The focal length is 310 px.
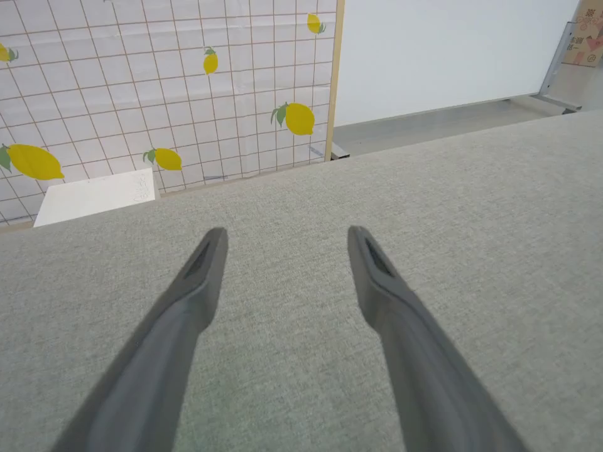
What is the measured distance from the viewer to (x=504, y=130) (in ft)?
1.244

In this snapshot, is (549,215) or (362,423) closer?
(362,423)

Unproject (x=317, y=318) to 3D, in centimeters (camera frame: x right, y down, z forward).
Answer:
(0.7, 4.6, 15.6)

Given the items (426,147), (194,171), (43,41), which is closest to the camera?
(426,147)

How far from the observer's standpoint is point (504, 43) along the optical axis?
1.164 m

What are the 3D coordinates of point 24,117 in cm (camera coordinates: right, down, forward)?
(-52.6, -20.7, 52.3)

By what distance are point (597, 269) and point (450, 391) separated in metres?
0.181

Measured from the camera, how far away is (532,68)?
1.309m

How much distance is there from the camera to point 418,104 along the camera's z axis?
115.8cm

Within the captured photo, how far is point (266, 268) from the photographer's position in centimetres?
18.3

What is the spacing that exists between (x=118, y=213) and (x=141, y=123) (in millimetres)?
486

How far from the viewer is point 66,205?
57.8 cm

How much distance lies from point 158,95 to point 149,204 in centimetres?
47.7

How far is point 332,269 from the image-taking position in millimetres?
183

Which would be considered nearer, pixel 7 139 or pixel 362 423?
pixel 362 423

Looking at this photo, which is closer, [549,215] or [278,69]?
[549,215]

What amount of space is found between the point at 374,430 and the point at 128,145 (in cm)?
70.7

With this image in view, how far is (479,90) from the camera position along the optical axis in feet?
4.106

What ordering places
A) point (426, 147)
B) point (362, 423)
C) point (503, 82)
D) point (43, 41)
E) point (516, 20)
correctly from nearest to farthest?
point (362, 423)
point (426, 147)
point (43, 41)
point (516, 20)
point (503, 82)

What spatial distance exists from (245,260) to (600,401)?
0.174 metres

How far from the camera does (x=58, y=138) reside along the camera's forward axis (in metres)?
0.571

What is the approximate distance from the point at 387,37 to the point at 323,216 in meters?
0.952

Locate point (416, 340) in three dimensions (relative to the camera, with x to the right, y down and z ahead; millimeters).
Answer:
(29, 29, 83)
